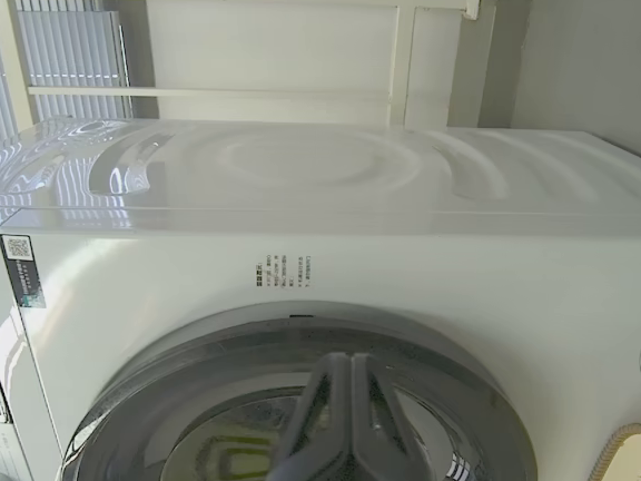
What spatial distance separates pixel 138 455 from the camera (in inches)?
19.07

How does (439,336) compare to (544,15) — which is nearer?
(439,336)

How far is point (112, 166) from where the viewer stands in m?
0.559

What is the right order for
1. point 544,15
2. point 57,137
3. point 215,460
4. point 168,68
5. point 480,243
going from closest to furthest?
point 480,243, point 215,460, point 57,137, point 544,15, point 168,68

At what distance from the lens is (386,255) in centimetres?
43.0

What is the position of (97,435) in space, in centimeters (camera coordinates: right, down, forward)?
(-19.1, 16.8, 45.5)

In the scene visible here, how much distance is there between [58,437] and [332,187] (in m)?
0.352

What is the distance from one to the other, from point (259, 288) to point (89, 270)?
135mm

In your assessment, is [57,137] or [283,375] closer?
[283,375]

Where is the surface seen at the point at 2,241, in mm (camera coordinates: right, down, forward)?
(-247, 1, 424)

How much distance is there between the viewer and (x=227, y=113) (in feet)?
3.862

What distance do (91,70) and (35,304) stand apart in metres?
0.859

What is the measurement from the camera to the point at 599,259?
0.438 metres

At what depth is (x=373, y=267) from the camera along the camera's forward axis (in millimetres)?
435

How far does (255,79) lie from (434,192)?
74.5cm

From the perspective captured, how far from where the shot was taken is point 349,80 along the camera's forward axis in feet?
3.781

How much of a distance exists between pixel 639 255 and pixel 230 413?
1.240 ft

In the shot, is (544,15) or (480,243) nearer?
(480,243)

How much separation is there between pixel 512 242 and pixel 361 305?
0.433ft

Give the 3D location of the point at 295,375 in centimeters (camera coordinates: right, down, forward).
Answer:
(-2.0, 11.5, 45.0)

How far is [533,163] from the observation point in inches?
23.60

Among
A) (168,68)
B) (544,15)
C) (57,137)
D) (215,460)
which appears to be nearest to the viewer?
(215,460)

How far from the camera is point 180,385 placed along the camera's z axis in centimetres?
44.1
